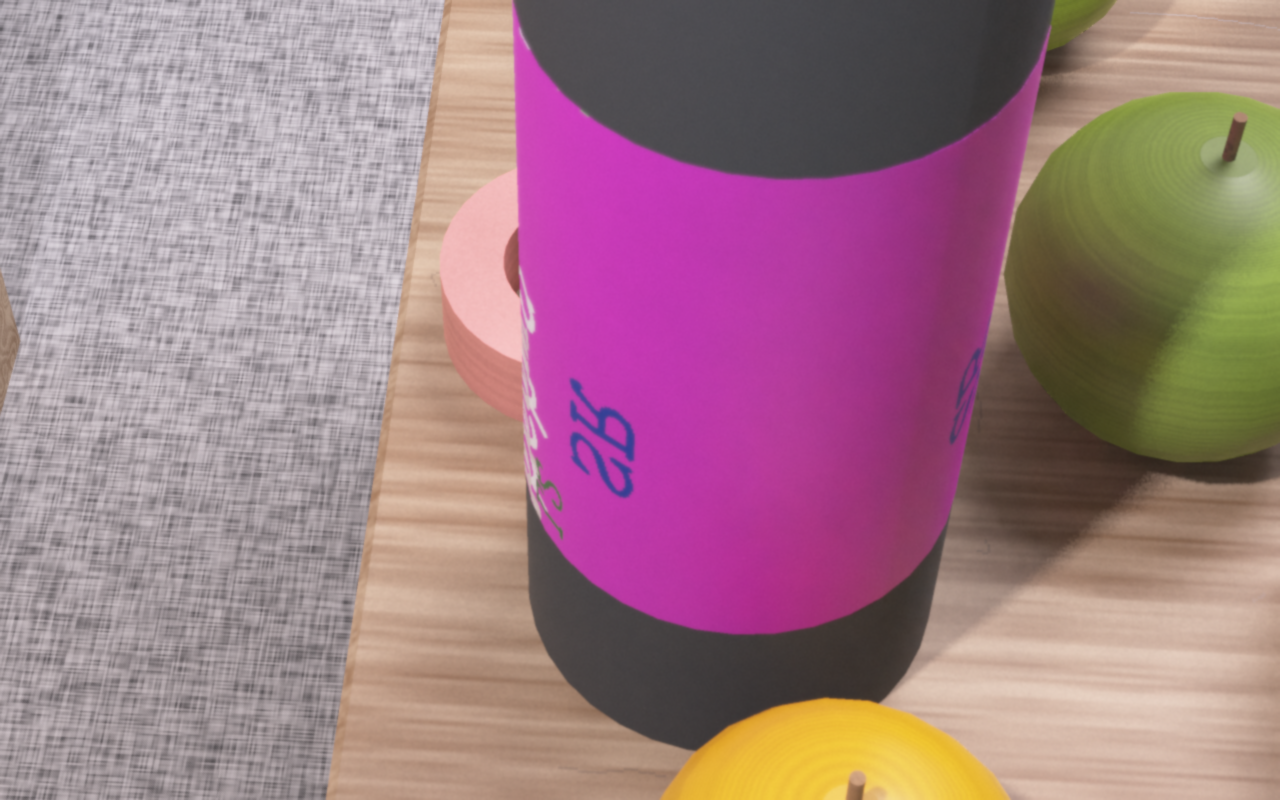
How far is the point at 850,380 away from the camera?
1.191 ft

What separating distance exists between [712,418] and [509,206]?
0.469 ft

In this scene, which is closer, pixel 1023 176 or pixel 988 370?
pixel 988 370

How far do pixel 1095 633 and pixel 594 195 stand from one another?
166 millimetres

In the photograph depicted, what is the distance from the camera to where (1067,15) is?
1.728 feet

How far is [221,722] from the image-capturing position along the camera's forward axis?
1203 millimetres

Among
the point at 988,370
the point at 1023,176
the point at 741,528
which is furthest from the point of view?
the point at 1023,176

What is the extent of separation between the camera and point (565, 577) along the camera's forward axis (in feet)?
1.403

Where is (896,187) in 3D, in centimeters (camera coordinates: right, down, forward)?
(3.4, -2.8, 33.2)

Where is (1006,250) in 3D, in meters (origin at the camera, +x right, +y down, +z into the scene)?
(0.077, -0.031, 0.521)

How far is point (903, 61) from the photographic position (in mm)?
313

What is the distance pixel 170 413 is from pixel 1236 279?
0.948 m

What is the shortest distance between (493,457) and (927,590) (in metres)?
0.094

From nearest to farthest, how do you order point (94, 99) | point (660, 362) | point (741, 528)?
point (660, 362) → point (741, 528) → point (94, 99)

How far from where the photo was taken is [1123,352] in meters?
0.448

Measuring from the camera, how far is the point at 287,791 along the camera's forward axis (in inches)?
46.47

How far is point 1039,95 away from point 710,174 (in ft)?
0.781

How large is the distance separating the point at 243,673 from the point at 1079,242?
2.734ft

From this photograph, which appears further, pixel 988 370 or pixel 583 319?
pixel 988 370

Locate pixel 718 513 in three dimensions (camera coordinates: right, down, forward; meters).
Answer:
(0.012, 0.018, 0.387)

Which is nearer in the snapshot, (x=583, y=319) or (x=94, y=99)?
(x=583, y=319)

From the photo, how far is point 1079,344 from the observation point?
0.453 metres

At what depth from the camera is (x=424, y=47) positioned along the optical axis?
58.78 inches
